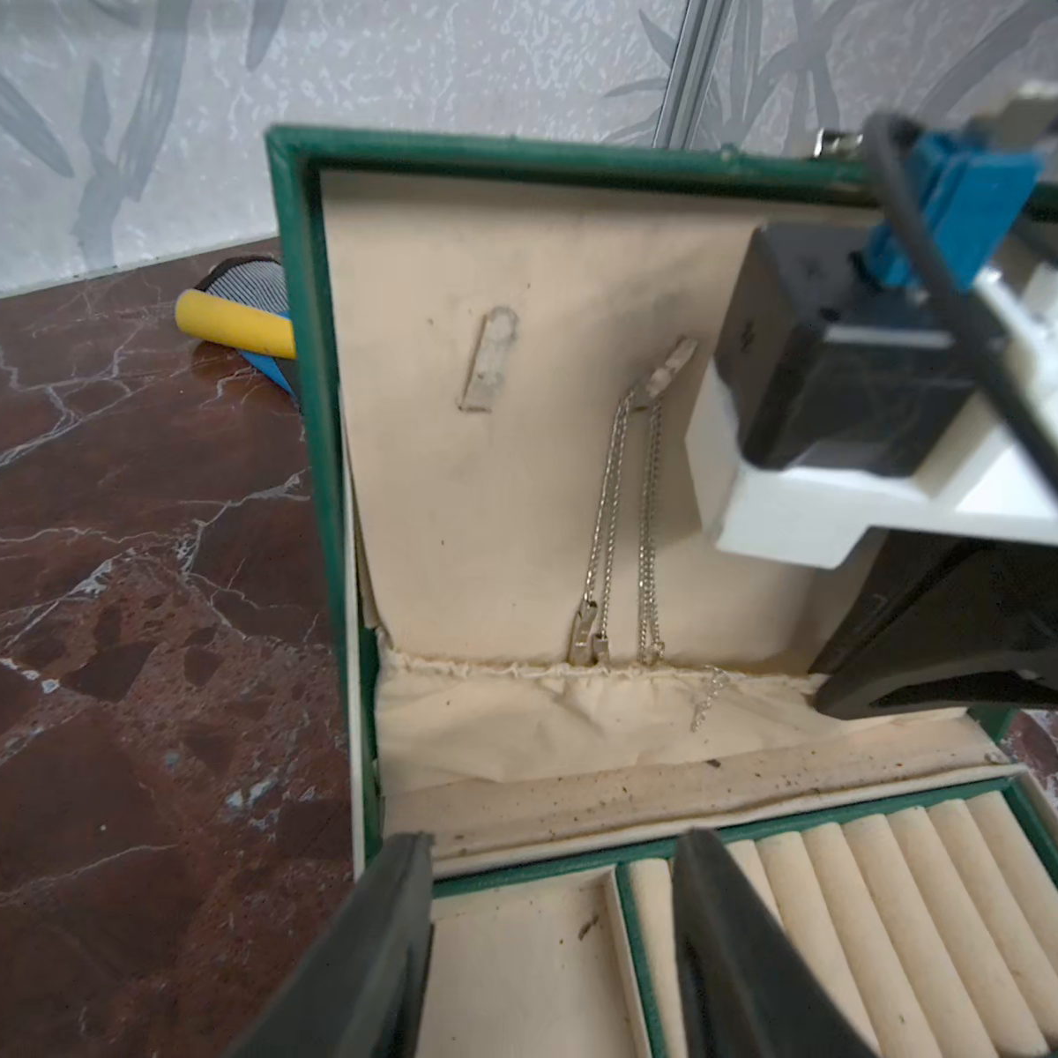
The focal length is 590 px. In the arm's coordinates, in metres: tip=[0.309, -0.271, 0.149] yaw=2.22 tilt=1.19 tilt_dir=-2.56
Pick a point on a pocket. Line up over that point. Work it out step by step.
Pocket: pixel (531, 715)
Spot straight below the gripper: (493, 956)
Error right in the picture ~ 0.005 m
Error up in the picture ~ 0.054 m
Picture right, in the arm's axes = (cos(yaw), sin(yaw)) = (cos(2.22), sin(2.22)) = (-0.605, 0.797)
Picture up, in the arm's axes = (-sin(yaw), cos(yaw)) = (-0.797, -0.605)
Move = error right * picture right + error up * picture up = 0.005 * (-0.605, 0.797) + 0.054 * (-0.797, -0.605) = (-0.046, -0.029) m
Goal = tip + move = (0.309, -0.271) + (-0.046, -0.029) = (0.263, -0.300) m
Length of the move = sqrt((-0.046)**2 + (-0.029)**2) = 0.054 m
Lined up already (within 0.02 m)? 0.054 >= 0.02, so no
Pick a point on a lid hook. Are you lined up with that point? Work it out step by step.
Lid hook: pixel (672, 361)
Spot straight below the gripper: (493, 956)
Error right in the picture ~ 0.023 m
Error up in the picture ~ 0.089 m
Picture right, in the arm's axes = (cos(yaw), sin(yaw)) = (cos(2.22), sin(2.22)) = (-0.605, 0.797)
Picture up, in the arm's axes = (-sin(yaw), cos(yaw)) = (-0.797, -0.605)
Move = error right * picture right + error up * picture up = 0.023 * (-0.605, 0.797) + 0.089 * (-0.797, -0.605) = (-0.085, -0.036) m
Goal = tip + move = (0.309, -0.271) + (-0.085, -0.036) = (0.224, -0.307) m
Length of the move = sqrt((-0.085)**2 + (-0.036)**2) = 0.092 m
Lined up (within 0.02 m)? 0.092 >= 0.02, so no
